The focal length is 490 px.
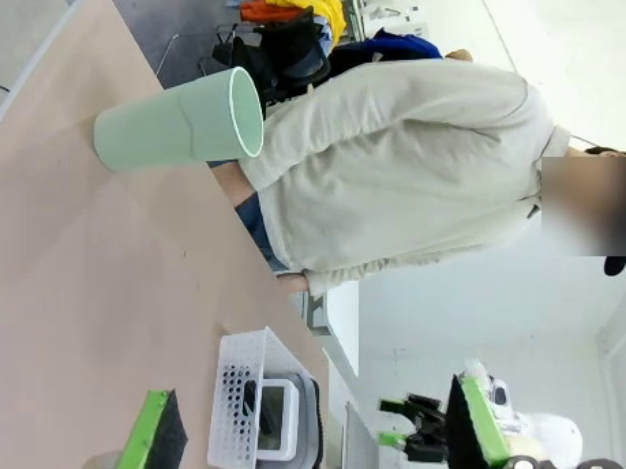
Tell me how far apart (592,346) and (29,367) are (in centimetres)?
399.7

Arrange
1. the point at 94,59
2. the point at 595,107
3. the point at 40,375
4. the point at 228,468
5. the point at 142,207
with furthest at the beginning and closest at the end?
the point at 595,107 > the point at 228,468 > the point at 142,207 > the point at 94,59 > the point at 40,375

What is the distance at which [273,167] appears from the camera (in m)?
0.86

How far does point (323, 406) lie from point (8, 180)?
1.12 meters

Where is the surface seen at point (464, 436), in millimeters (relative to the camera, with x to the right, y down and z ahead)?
(40, 52, 117)

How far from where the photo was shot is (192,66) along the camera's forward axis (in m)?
2.48

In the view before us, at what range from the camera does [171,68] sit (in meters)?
2.25

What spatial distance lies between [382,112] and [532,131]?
27.4 centimetres

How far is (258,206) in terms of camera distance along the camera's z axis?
3.170 feet

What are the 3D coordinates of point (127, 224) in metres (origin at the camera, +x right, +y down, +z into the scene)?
(-0.202, -0.012, 0.514)

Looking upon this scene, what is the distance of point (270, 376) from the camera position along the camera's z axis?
0.86 meters

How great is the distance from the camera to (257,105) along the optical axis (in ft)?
1.60

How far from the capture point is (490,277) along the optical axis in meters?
3.10

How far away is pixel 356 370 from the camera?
189.5 cm

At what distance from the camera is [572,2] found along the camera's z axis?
416.4 cm

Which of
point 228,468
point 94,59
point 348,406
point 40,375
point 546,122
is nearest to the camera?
point 40,375

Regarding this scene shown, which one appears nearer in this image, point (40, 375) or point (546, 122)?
point (40, 375)

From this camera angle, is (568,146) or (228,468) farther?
(568,146)

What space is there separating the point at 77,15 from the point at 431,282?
3.03 m

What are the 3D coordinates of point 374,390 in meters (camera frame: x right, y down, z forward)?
(0.497, 1.231, 3.771)

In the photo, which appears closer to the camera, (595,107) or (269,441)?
(269,441)

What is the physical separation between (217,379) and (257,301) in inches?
8.58

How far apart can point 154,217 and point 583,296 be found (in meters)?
3.31
